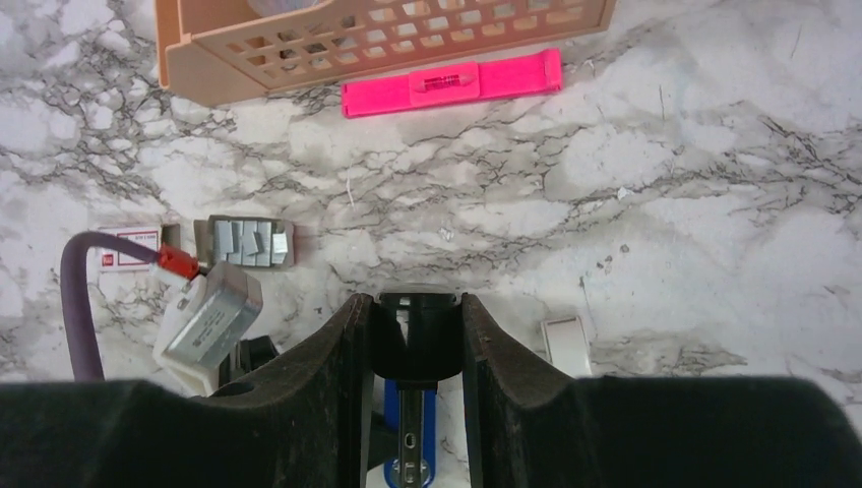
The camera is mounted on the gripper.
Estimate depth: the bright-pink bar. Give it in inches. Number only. 11.7
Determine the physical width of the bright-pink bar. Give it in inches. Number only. 1.0
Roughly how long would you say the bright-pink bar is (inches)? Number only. 6.2
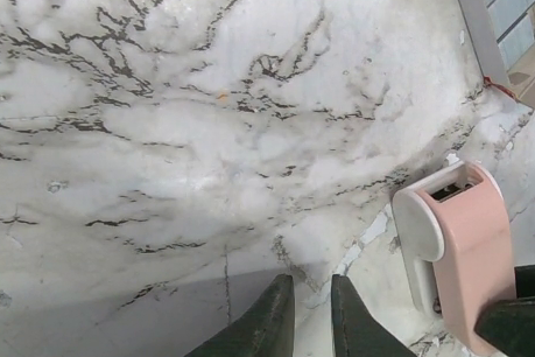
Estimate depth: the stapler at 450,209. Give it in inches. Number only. 6.0
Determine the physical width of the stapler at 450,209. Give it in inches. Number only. 1.5
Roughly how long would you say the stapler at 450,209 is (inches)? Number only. 2.6
